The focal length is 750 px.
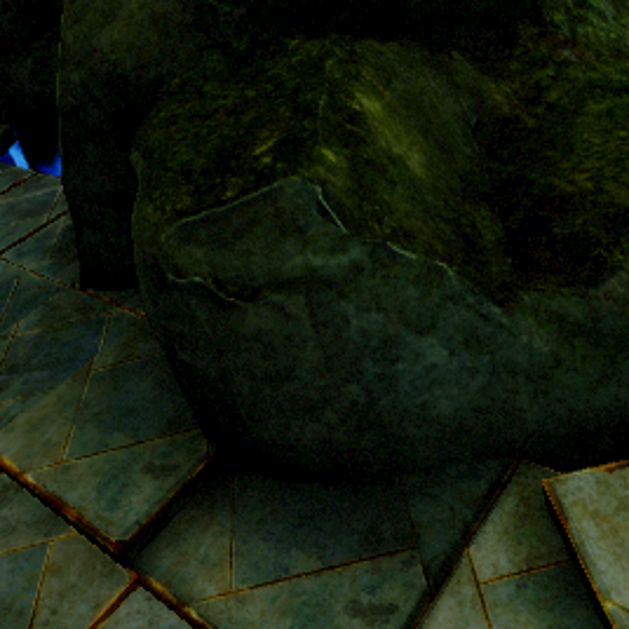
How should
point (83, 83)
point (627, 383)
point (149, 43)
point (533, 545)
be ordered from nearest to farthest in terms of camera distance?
point (533, 545)
point (627, 383)
point (149, 43)
point (83, 83)

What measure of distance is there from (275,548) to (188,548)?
1.04ft

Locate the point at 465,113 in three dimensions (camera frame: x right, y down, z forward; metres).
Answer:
(0.64, -0.87, 3.12)

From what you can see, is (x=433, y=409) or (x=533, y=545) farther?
(x=433, y=409)

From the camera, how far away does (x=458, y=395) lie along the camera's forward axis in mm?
2675

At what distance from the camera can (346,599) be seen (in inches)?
99.9

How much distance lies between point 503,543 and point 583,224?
3.65 feet

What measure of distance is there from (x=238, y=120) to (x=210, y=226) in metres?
0.48

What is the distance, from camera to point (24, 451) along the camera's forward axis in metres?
3.30

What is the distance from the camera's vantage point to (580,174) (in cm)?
295

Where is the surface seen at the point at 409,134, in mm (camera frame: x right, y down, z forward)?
(359, -696, 2789)

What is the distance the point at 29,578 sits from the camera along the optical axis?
2.88 metres

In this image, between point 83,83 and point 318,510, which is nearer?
point 318,510

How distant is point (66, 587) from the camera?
282cm

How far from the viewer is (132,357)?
144 inches

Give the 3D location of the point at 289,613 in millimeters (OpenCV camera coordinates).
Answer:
(-84, 861, 2545)

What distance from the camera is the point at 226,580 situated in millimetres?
2691

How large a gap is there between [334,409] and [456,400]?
41cm

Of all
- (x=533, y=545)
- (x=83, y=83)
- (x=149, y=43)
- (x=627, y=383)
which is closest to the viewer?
(x=533, y=545)

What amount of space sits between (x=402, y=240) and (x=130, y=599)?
4.91 feet

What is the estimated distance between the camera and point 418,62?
10.0ft

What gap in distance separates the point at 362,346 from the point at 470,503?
624 mm

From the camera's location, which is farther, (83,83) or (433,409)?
(83,83)
